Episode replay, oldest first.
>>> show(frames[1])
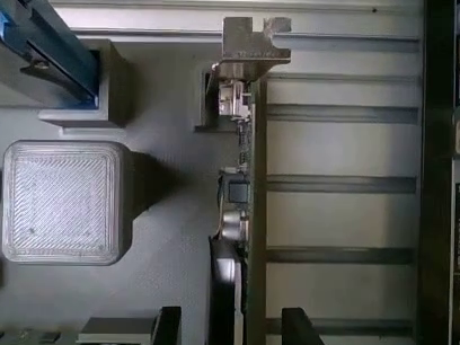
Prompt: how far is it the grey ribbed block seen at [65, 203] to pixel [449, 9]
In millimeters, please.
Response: 227

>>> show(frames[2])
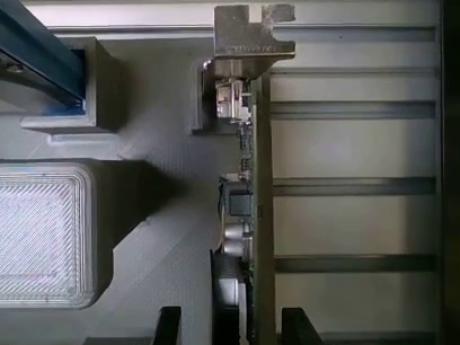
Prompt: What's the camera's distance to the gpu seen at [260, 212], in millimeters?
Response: 147

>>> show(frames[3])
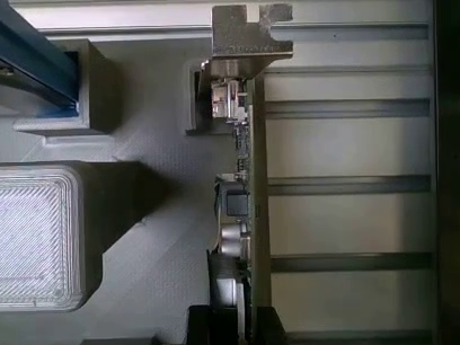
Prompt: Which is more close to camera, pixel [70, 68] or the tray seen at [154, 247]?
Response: pixel [70, 68]

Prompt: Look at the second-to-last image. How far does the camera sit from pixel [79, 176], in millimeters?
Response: 81

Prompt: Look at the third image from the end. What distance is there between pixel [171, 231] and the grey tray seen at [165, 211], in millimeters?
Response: 11

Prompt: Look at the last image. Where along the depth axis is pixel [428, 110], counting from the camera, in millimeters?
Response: 233

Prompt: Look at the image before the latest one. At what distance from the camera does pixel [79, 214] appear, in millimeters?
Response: 80

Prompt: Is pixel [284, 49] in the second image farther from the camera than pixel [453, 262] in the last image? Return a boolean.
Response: False

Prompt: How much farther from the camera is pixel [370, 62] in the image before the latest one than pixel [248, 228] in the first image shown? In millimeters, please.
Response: 66

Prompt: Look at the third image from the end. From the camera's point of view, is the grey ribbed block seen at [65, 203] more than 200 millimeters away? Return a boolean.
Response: False

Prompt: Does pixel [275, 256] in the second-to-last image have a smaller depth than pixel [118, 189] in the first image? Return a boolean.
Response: False

